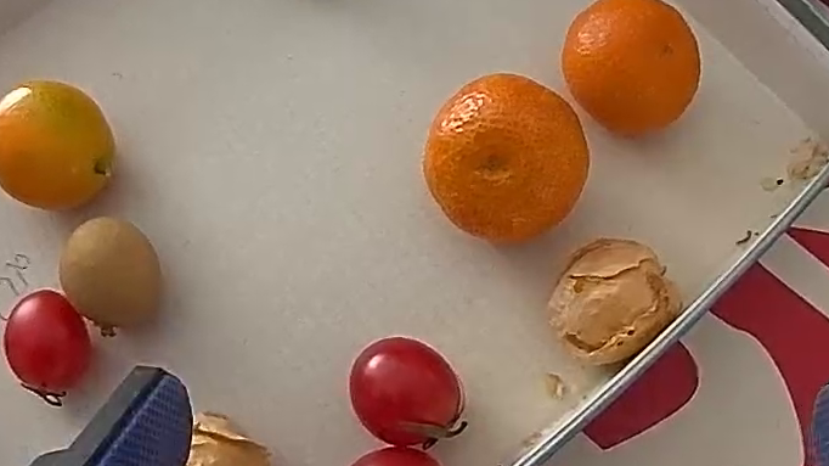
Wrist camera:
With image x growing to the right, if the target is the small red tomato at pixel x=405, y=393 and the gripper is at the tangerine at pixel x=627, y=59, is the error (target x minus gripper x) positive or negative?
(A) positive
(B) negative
(B) negative

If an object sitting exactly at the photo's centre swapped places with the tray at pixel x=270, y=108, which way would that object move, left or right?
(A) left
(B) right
(A) left

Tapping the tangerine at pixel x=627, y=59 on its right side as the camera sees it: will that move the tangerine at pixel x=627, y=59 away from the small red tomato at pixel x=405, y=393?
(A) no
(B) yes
(A) no

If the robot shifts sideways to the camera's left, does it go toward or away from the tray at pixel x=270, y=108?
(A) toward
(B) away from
(A) toward

